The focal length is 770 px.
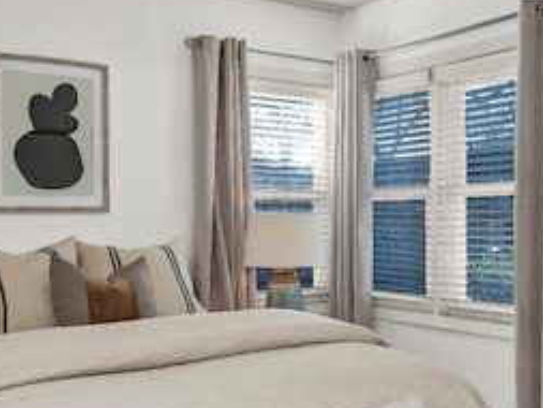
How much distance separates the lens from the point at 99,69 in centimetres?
388

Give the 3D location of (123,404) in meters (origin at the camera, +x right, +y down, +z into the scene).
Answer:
(-0.36, 0.50, 1.90)

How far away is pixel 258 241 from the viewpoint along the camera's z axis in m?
4.00

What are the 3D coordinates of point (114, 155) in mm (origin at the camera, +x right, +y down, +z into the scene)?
(-793, -243, 3937)

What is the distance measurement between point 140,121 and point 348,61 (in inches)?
50.6

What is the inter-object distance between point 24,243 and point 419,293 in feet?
7.00

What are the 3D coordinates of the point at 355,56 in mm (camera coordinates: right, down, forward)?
(488, -850, 4468)

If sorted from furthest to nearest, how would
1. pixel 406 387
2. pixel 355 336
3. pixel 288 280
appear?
pixel 288 280 > pixel 355 336 > pixel 406 387

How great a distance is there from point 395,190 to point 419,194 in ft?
0.61

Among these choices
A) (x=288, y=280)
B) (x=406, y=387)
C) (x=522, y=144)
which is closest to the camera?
(x=406, y=387)

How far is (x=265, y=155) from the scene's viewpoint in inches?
179

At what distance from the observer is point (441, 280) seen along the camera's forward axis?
13.6 ft

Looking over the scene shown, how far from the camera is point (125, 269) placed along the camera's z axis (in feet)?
10.4

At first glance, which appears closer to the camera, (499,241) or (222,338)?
(222,338)

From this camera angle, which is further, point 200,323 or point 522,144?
point 522,144

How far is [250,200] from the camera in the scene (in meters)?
4.21

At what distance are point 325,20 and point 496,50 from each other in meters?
1.30

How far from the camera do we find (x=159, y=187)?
4.09 m

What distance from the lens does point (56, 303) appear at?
3.00m

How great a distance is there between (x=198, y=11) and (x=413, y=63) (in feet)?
4.00

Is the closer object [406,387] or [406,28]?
[406,387]

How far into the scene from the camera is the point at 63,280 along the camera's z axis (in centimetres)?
300

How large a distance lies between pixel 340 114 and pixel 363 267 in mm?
905
